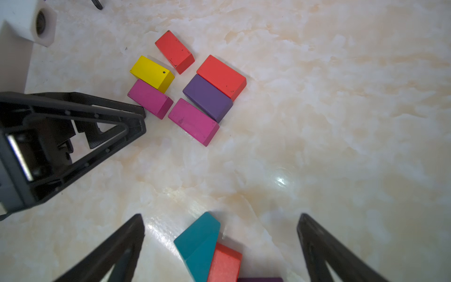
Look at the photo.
- offset fingertips→the orange-red brick, gripper frame, all three axes
[centimeters]
= right: 0.3, down: 7.6, forward: 1.7
- Estimate depth: the teal block. [centimeters] Digits only.
= 14.2
- Would the gripper have to move left or right to meet the teal block?
= left
